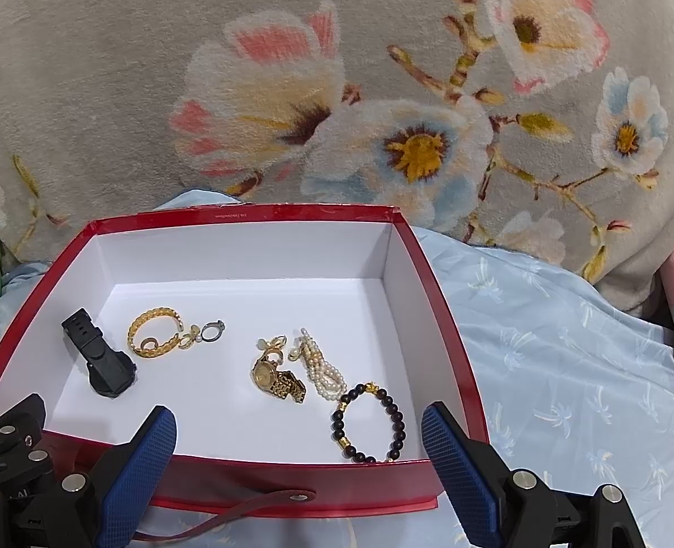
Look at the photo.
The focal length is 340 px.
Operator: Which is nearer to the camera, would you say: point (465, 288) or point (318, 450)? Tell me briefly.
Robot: Point (318, 450), by the look of it.
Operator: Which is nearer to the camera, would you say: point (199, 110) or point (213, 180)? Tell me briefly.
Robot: Point (199, 110), by the look of it.
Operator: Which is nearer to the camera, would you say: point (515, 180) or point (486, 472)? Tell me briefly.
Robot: Point (486, 472), by the look of it.
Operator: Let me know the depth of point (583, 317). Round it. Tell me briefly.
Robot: 38 centimetres from the camera.
